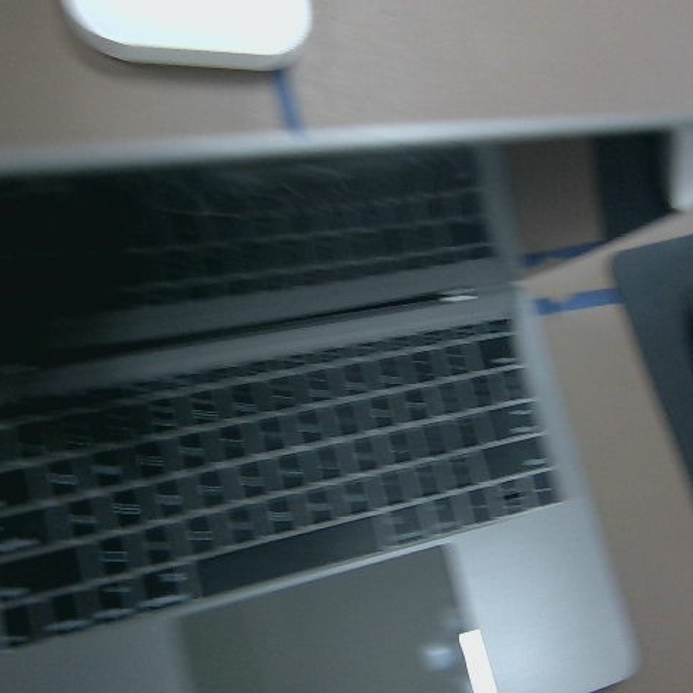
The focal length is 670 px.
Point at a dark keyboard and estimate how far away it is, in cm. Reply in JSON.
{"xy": [140, 497], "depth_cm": 30.6}
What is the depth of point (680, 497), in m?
0.379
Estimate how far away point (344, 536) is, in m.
0.325
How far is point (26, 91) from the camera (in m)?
0.333
